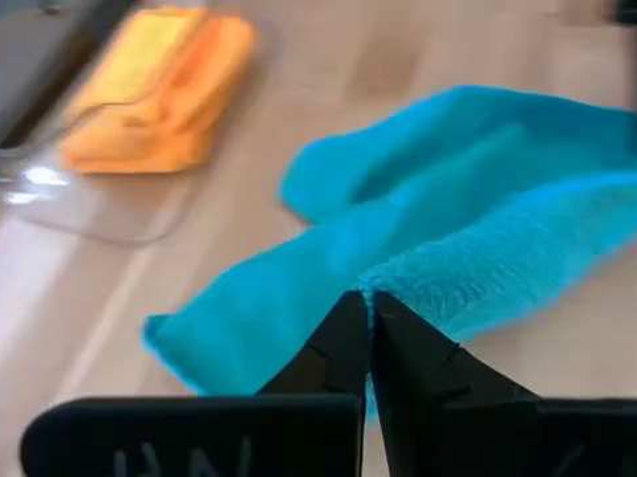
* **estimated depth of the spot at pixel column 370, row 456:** 19.8 cm
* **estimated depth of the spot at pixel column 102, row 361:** 24.6 cm
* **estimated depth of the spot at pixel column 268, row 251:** 24.7 cm
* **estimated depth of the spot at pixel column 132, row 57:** 32.7 cm
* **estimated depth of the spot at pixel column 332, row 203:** 26.6 cm
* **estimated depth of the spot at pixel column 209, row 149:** 31.4 cm
